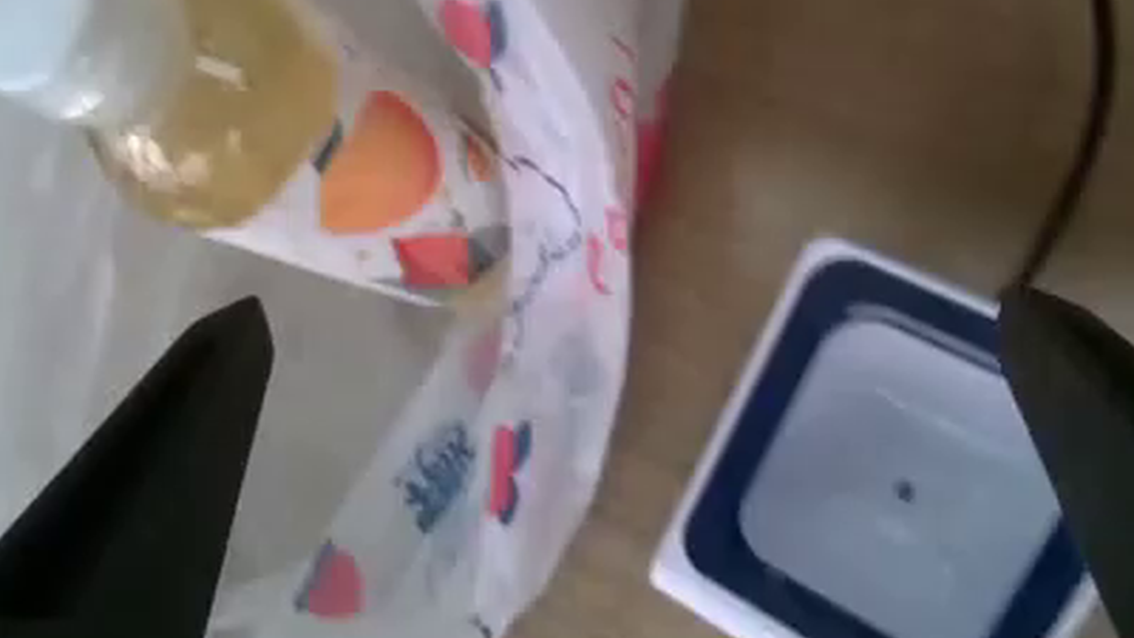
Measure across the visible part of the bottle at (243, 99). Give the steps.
Actual size ≈ 5.9 cm
Edge pixels: (157, 214), (310, 11)
Size in the image = √((310 − 157)² + (214 − 11)²) = 254 px
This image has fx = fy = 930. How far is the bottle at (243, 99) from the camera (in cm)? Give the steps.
Distance from the camera = focal length × actual size / size in the image = 930 × 5.9 / 254 = 21.6 cm
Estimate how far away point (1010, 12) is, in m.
0.28
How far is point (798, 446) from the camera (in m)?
0.22
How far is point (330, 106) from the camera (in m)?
0.21
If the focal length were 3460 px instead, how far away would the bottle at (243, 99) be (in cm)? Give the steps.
Distance from the camera = focal length × actual size / size in the image = 3460 × 5.9 / 254 = 80.4 cm
